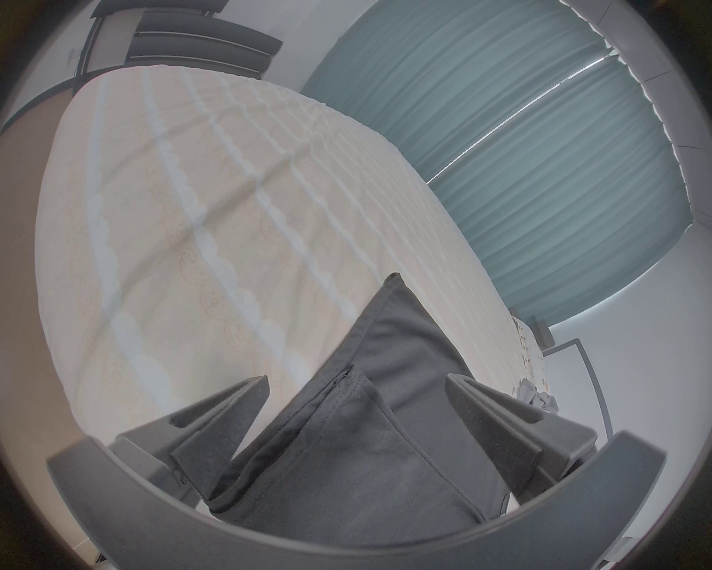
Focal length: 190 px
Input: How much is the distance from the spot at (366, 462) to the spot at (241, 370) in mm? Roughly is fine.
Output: 119 mm.
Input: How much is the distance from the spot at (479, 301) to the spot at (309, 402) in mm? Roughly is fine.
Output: 650 mm.
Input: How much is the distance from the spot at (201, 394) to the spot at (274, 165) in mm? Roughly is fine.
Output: 244 mm.
